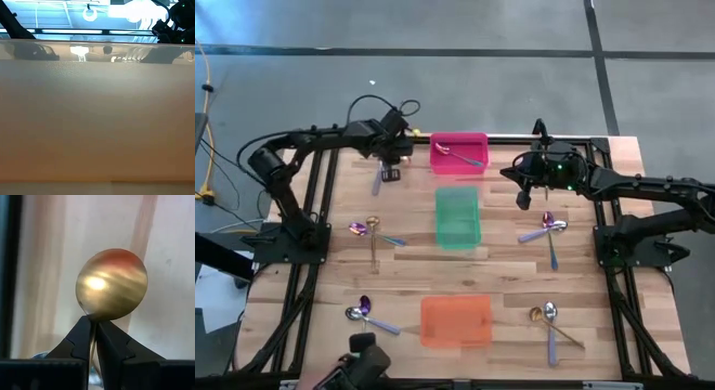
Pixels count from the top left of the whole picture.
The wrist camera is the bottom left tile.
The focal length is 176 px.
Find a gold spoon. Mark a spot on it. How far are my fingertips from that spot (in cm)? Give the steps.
Where the fingertips would meet: pixel (95, 324), depth ≈ 11.0 cm
Gold spoon: pixel (111, 285), depth ≈ 9.3 cm
Ahead = object depth − fingertip depth = 9.3 − 11.0 = -1.7 cm
Right of the fingertips ≈ 0.7 cm
Down from the fingertips ≈ -2.4 cm
Distance = √(ahead² + right² + down²) = √((-1.7)² + 0.7² + (-2.4)²) = 3.0 cm
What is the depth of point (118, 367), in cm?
6.2
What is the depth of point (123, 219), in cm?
12.1
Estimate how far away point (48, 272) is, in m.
0.143
